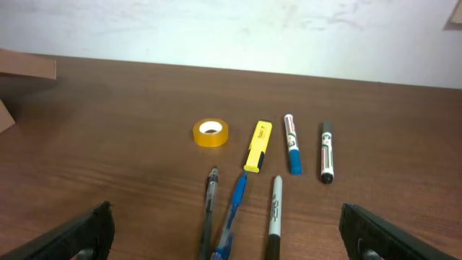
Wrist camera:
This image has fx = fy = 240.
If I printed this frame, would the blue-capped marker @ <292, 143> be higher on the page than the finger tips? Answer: yes
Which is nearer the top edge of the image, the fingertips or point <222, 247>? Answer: the fingertips
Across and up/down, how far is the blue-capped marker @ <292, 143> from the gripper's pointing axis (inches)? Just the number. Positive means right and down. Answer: +3.7, +3.8
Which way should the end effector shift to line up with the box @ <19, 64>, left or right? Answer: left
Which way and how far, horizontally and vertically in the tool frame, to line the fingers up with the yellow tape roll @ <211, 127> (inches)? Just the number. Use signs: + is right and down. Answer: -1.2, +3.4
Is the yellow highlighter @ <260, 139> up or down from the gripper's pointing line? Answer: down
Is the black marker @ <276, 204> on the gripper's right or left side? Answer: right
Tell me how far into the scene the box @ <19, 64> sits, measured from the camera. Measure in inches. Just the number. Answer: 13.9
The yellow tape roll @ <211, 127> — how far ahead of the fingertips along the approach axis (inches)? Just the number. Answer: 10.9
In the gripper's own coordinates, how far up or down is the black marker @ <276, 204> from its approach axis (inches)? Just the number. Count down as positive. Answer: +4.8
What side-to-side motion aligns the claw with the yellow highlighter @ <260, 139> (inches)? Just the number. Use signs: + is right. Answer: +1.9
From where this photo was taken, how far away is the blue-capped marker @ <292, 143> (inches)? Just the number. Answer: 14.0
